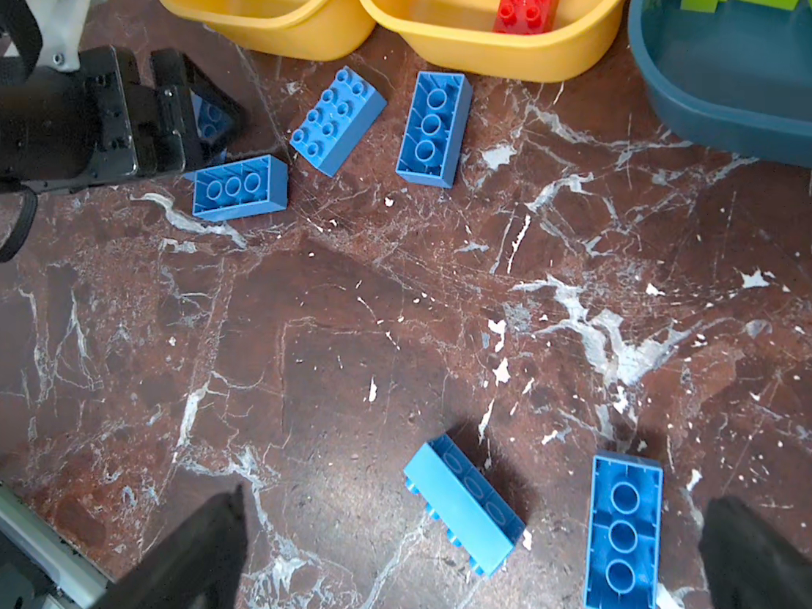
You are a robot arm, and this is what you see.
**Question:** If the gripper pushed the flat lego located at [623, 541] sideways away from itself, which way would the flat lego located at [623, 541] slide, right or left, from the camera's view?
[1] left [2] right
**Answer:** [2]

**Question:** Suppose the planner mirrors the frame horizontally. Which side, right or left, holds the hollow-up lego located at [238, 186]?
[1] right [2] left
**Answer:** [1]

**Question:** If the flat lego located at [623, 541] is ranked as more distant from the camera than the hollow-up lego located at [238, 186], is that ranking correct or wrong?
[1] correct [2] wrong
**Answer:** [2]

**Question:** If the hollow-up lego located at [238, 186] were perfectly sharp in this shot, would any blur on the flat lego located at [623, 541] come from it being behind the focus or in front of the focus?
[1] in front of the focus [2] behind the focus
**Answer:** [1]

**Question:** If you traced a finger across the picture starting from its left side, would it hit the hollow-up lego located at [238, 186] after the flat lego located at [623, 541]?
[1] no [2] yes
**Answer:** [1]

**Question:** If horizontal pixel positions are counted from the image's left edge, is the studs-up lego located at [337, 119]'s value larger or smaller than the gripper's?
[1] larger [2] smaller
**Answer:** [2]

